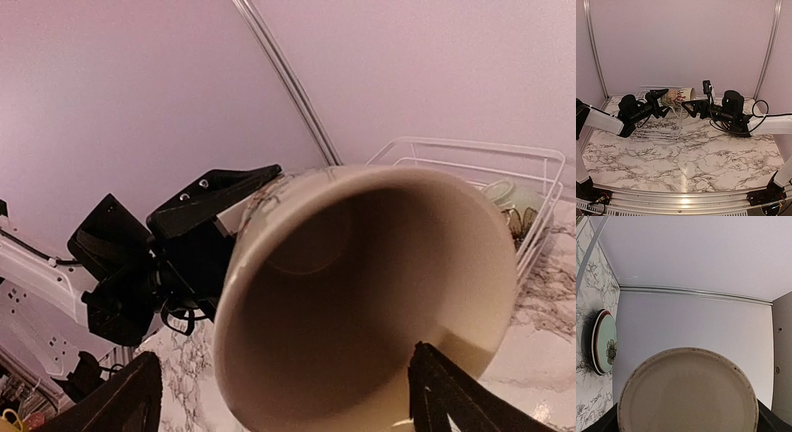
**Measure the sideways offset of the small pale green bowl @ (503, 193) from the jaws. Report lengths in centimeters. Tell me briefly.**
It comes to 26.0 centimeters right.

**How far should the end effector advance along its axis to be level with the small pale green bowl @ (503, 193) (centimeters)? Tell me briefly.**
21.7 centimeters from the fingertips.

